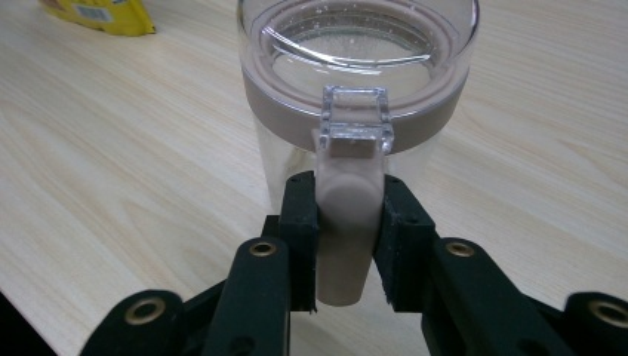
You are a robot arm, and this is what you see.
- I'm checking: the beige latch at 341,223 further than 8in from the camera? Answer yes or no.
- No
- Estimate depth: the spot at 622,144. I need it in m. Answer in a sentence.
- The spot at 622,144 appears at a camera distance of 0.212m.
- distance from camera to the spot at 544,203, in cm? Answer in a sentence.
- Relative to the camera, the spot at 544,203 sits at a depth of 18.5cm.
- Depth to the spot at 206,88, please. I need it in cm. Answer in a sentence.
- The spot at 206,88 sits 24.2cm from the camera.
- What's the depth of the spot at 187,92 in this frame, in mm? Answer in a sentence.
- Relative to the camera, the spot at 187,92 sits at a depth of 239mm.
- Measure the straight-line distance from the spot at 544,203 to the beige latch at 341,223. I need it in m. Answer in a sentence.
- distance from the spot at 544,203 to the beige latch at 341,223 is roughly 0.161m
